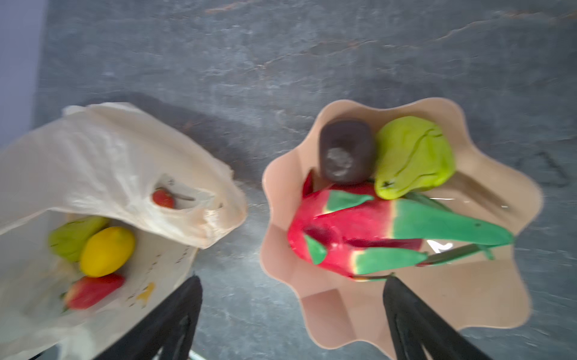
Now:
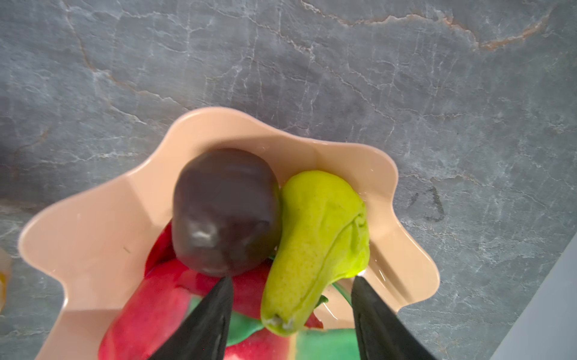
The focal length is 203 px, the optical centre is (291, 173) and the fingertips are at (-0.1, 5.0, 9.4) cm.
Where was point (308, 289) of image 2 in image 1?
[400, 169]
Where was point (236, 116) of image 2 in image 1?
[344, 102]
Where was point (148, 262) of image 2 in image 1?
[306, 196]
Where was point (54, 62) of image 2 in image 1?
[262, 111]
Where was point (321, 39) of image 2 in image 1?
[399, 61]
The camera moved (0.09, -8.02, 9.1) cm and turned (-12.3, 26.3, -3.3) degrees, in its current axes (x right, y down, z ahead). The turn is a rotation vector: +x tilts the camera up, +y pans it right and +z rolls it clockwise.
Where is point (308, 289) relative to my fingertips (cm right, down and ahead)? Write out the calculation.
In image 1: (400, 169)
Lens distortion: small
Without the rotation = (400, 169) rotated by (12.3, -26.3, 3.3) degrees = (300, 130)
Disparity in y = 130 - 289 = -159 px
Pixels from centre = 130 - 173 = -43 px
Depth = (focal length * move down - pixels from centre * move ahead) / disparity = (203 * (-8.02) - (-43) * 9.1) / (-159) = (-1628.06 - (-391.3)) / (-159) = -1236.76 / (-159) = 7.8 cm
Right of the camera ≈ 0.7 cm
Down from the camera ≈ 4.2 cm
From the fingertips = (right, down, depth) - fingertips = (0.7, 4.2, 7.8) - (-0.1, 5.0, 9.4) = (0.8, -0.8, -1.6) cm
Between the fingers? maybe
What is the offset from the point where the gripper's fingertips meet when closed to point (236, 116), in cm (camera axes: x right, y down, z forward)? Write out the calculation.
In image 1: (344, 102)
Lens distortion: small, but non-square pixels can throw off triangulation
Estimated depth ≈ 9.8 cm
Right of the camera ≈ -2.7 cm
Down from the camera ≈ -2.6 cm
From the fingertips = (right, down, depth) - fingertips = (-2.7, -2.6, 9.8) - (-0.1, 5.0, 9.4) = (-2.6, -7.6, 0.4) cm
Between the fingers? no
